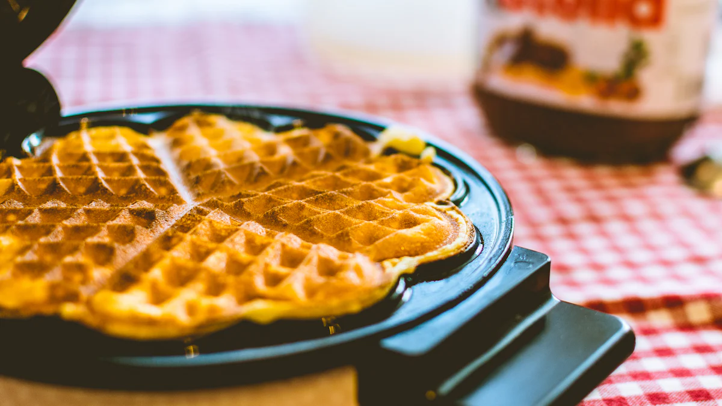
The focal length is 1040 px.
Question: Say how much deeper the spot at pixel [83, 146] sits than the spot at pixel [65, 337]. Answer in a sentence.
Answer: The gap is 117 millimetres.

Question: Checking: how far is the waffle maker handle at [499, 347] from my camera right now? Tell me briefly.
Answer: Around 326 millimetres.

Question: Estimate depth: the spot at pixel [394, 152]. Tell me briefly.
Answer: 441 millimetres or so.

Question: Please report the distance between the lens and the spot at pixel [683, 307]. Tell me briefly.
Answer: Somewhere near 471 millimetres.

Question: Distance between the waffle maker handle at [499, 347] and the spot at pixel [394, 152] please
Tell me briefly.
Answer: About 136 millimetres apart.

